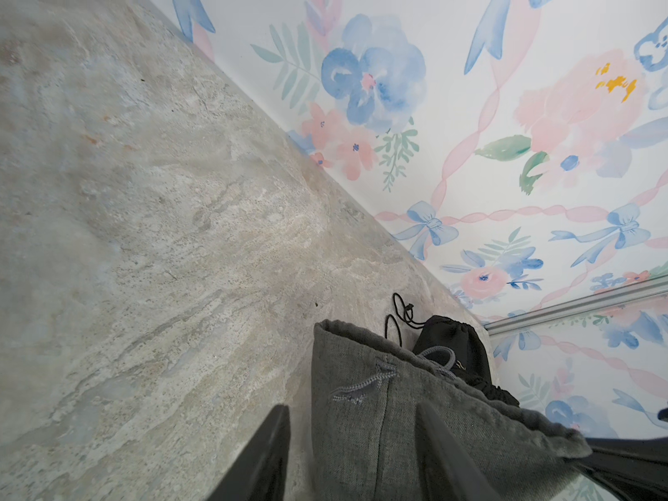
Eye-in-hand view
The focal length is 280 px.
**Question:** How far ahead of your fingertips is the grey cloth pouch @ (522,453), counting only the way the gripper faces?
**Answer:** approx. 3.3cm

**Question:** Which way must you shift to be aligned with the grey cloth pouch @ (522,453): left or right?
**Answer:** right

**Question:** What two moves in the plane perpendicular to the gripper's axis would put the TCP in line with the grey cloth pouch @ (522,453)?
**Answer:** right by 9.6cm and down by 7.9cm

